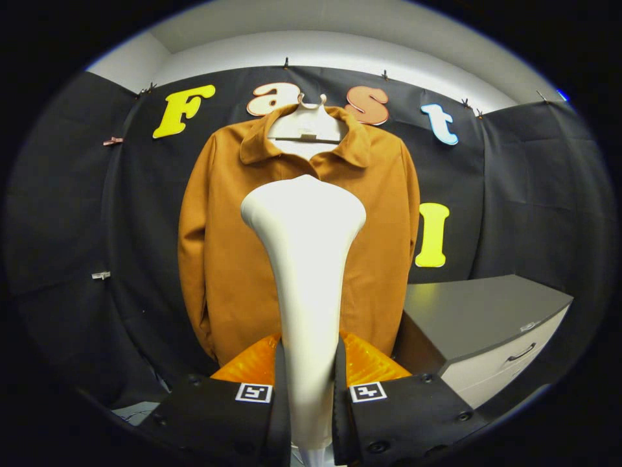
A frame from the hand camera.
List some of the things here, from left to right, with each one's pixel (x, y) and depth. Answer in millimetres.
1. brown jacket: [229, 290], 319 mm
2. yellow letter: [270, 96], 661 mm
3. white mannequin: [308, 131], 340 mm
4. yellow letter: [434, 215], 801 mm

